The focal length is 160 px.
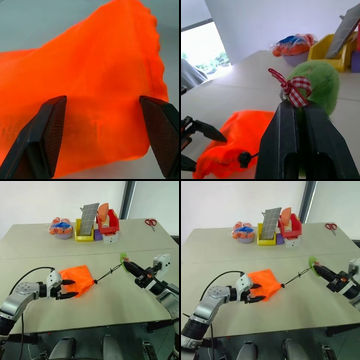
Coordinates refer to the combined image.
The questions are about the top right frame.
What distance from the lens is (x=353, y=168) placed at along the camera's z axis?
0.05 m

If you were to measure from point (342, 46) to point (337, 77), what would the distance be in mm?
382

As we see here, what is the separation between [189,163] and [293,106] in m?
0.23

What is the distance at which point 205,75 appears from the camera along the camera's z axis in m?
1.15

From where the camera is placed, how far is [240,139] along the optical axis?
28.1 cm

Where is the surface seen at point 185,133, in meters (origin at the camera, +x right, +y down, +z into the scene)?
(-0.148, 0.078, 0.286)

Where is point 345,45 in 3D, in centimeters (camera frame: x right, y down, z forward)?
(21.3, -12.4, 43.1)

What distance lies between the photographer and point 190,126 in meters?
0.30

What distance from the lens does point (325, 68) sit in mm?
99

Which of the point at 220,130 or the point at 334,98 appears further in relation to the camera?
the point at 220,130

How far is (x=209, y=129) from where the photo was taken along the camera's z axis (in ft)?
0.95

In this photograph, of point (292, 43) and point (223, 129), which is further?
point (292, 43)

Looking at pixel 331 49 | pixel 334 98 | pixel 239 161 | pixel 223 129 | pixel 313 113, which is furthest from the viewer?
pixel 331 49

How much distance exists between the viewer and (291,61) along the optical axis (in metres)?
0.57

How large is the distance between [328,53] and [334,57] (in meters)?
0.04

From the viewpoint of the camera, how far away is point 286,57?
1.862ft

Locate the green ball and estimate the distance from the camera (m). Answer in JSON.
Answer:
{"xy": [318, 84], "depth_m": 0.098}

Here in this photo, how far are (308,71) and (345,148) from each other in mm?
53
